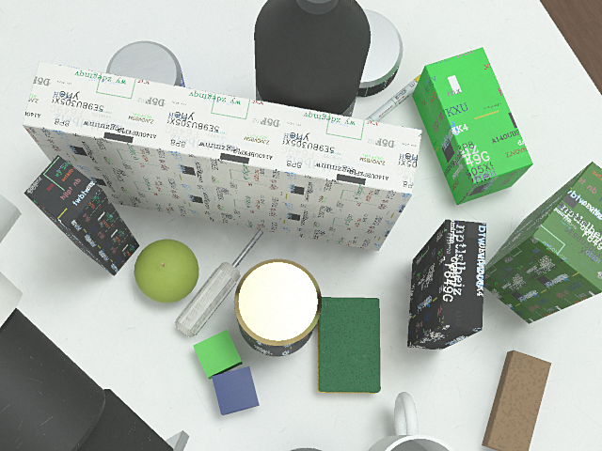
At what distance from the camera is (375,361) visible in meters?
0.819

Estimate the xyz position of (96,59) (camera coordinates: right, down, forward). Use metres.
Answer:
(-0.208, -0.169, 0.905)

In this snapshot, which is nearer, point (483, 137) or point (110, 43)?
point (483, 137)

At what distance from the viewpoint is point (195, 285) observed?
0.827 metres

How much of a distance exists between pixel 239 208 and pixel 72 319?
0.197 m

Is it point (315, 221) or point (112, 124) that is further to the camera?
point (315, 221)

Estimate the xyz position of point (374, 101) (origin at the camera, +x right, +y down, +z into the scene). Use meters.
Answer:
(0.075, -0.126, 0.905)

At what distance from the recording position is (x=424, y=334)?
2.473 ft

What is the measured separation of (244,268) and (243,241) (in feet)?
0.089

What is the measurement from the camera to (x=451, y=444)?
0.829 meters

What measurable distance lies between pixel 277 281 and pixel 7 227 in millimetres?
353

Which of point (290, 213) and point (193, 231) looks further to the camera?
point (193, 231)

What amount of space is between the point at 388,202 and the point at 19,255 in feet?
1.238

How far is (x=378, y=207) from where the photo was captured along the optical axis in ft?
2.348

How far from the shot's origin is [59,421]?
0.403 m

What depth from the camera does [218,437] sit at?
2.699 feet

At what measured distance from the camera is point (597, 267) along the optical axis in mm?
675
